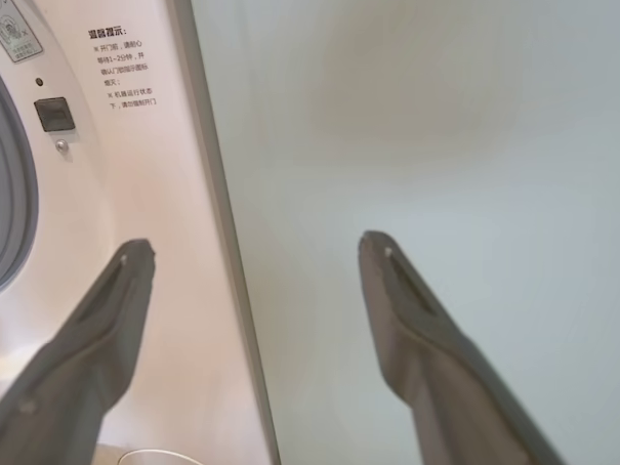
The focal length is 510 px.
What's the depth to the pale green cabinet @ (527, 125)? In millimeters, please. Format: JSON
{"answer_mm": 283}

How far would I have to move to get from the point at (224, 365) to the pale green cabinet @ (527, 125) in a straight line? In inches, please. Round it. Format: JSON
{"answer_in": 11}

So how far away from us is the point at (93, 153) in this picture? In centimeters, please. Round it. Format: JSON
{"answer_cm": 32}

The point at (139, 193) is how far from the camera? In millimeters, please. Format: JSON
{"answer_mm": 320}

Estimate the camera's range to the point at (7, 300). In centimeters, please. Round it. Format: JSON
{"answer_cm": 42}

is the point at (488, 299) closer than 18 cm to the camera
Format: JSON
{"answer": false}

